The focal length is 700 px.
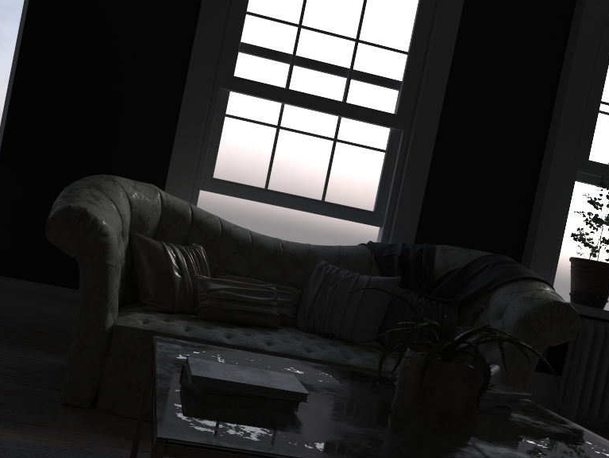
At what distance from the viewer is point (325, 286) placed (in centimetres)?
425

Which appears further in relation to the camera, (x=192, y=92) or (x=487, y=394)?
(x=192, y=92)

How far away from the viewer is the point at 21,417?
9.72 feet

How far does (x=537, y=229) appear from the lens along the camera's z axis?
5.41 meters

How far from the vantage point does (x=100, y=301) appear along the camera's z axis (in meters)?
3.25

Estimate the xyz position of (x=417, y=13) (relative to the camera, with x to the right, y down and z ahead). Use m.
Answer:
(0.81, -1.55, 5.17)

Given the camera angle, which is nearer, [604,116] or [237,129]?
[237,129]

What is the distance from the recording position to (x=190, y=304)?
3.86 meters

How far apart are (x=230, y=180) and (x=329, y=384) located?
2968 millimetres

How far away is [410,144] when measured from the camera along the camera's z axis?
516 centimetres

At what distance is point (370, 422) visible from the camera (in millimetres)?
1839

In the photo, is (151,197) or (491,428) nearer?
(491,428)

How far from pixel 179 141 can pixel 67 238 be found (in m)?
1.73

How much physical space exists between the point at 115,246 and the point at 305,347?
3.60 feet

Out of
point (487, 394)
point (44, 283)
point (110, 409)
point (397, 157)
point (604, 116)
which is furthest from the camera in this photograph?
point (604, 116)

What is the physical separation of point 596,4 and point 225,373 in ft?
15.7

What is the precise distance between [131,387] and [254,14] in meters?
2.82

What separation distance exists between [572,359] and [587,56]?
7.44 feet

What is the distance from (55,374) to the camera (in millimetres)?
3746

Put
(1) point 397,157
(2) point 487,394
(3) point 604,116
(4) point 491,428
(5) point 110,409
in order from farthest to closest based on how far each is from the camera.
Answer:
(3) point 604,116, (1) point 397,157, (5) point 110,409, (2) point 487,394, (4) point 491,428

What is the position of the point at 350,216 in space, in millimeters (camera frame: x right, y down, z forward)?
(334, -89, 5168)

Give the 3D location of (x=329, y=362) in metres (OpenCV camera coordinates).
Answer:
(0.13, 0.67, 3.52)

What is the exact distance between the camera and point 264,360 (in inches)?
93.9
